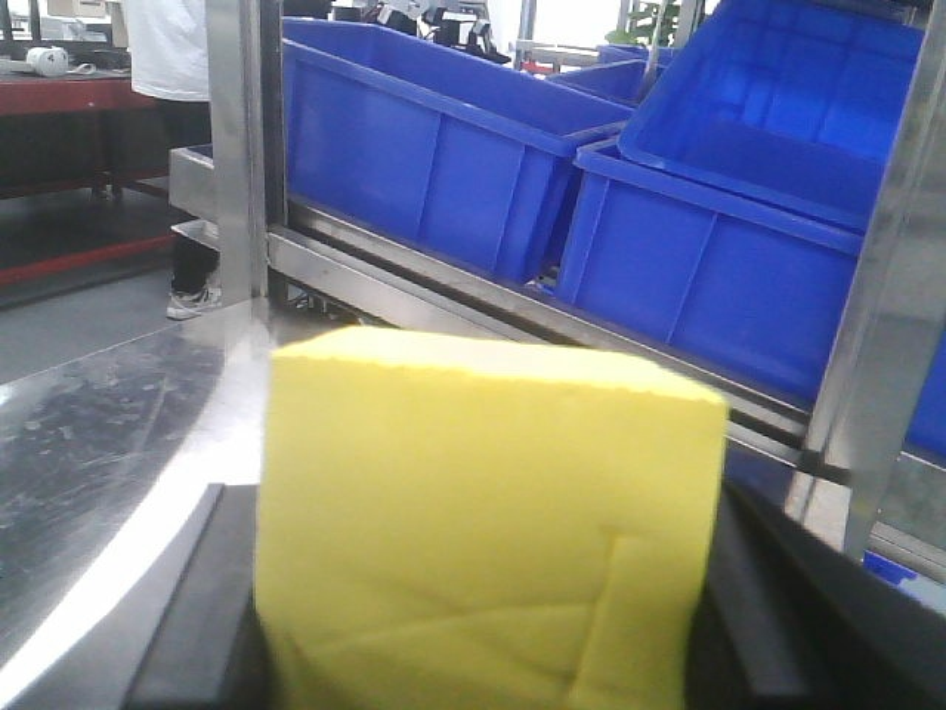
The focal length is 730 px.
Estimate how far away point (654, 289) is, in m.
0.692
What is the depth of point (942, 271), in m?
0.518
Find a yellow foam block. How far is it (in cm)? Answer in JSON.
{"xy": [488, 511], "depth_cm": 8.3}
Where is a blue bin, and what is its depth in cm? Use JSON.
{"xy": [424, 141], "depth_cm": 76.3}
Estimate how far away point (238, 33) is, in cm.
69.3
